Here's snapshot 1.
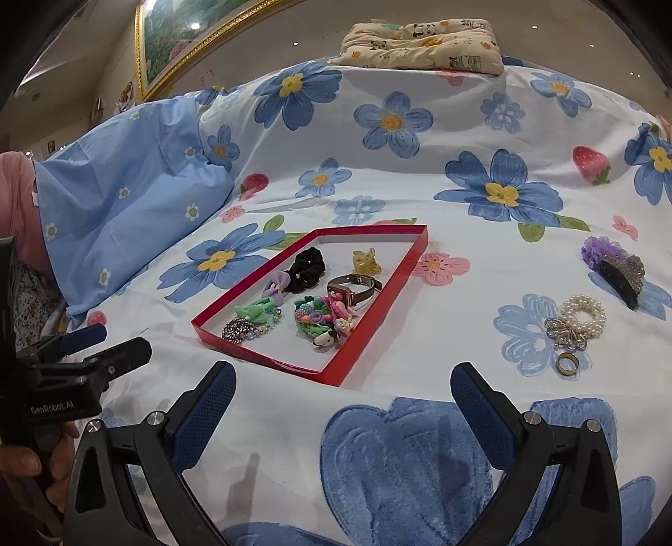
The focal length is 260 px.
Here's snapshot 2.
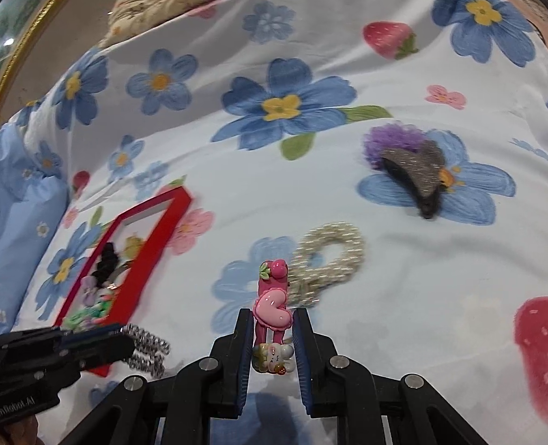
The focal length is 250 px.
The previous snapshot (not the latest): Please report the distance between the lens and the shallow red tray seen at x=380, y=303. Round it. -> 24 centimetres
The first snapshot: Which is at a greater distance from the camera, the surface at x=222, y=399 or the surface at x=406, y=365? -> the surface at x=406, y=365
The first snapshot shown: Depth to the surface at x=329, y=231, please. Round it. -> 46 centimetres
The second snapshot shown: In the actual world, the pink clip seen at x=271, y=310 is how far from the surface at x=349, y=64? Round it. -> 50 centimetres
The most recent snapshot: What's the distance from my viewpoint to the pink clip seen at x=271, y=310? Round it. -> 11 centimetres
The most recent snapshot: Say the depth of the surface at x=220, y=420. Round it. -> 11 centimetres
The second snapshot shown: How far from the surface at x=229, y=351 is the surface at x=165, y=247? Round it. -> 26 centimetres
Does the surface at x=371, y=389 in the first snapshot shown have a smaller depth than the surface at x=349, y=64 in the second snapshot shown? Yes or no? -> yes
